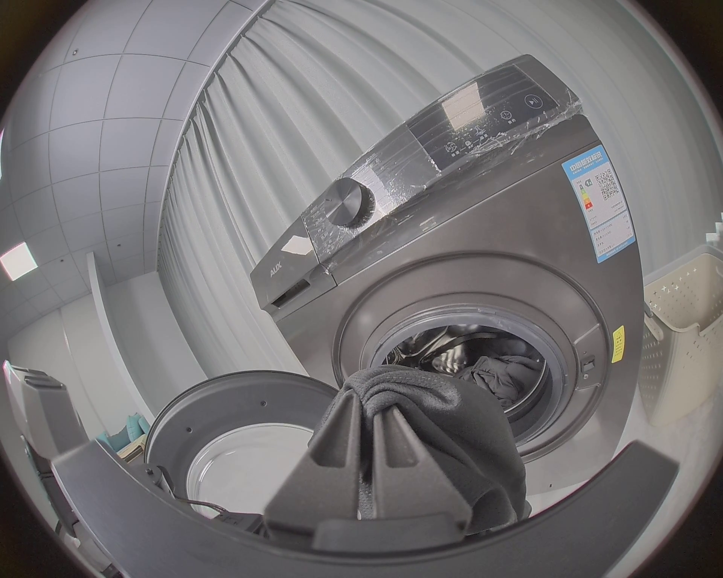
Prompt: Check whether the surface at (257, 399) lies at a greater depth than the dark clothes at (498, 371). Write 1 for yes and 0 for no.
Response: 0

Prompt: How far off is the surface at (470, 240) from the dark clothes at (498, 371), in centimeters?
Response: It's about 37.6 centimeters.

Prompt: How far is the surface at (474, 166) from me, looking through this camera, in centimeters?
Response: I'd estimate 15.7 centimeters.

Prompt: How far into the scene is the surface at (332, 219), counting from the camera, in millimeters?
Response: Somewhere near 238 millimeters.

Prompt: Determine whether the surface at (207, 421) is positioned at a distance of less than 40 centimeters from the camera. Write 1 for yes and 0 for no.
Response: 1

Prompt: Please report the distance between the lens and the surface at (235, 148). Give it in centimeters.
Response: Roughly 96.2 centimeters.

